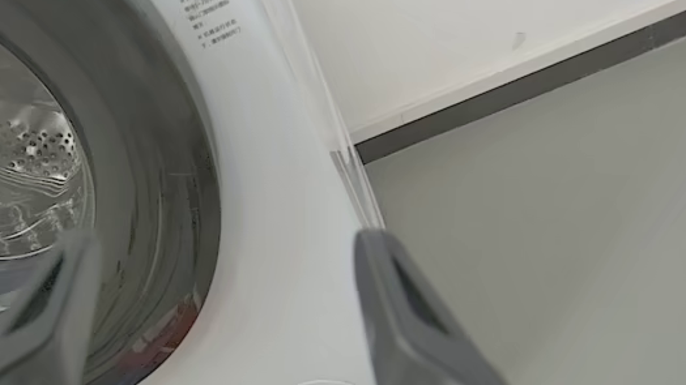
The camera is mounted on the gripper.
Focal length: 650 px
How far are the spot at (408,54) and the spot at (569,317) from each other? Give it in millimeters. 504
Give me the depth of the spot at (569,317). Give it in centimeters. 76.3
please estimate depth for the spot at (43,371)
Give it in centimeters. 7.6
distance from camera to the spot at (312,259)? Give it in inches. 20.9
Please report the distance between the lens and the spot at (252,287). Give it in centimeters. 54.0
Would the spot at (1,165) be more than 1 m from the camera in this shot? no
